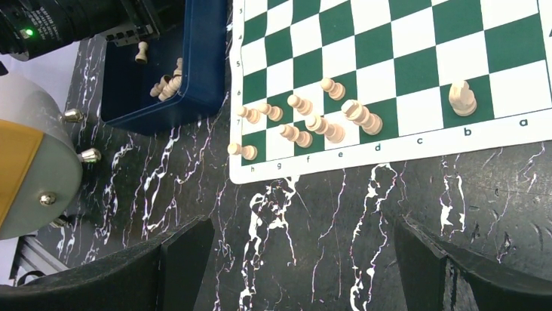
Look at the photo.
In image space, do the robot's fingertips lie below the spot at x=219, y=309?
no
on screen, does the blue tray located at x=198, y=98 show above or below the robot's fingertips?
above
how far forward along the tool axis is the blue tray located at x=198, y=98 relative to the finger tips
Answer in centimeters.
24.3
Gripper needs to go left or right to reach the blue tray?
left
